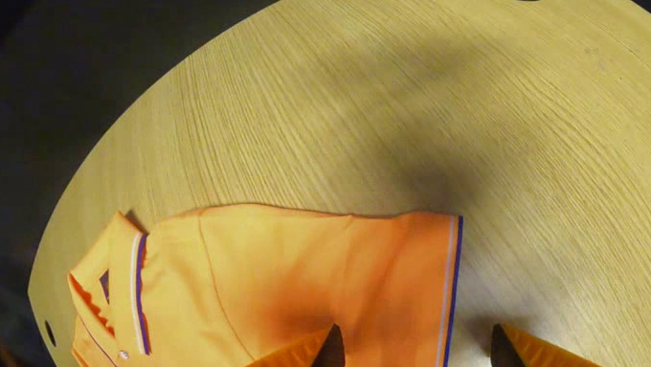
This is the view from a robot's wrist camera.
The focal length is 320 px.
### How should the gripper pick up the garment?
Pinch the fabric gently at an edge.

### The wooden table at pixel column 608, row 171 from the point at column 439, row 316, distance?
13.3 cm

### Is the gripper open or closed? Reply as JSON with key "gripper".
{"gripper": "open"}

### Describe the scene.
An orange shirt with dark blue and white trim lies on a pale wood-grain table with a curved edge. The tips of two orange and black gripper fingers show at the bottom of the view. The area beyond the table at the upper left is dark.

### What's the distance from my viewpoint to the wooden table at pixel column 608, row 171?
11.6 cm

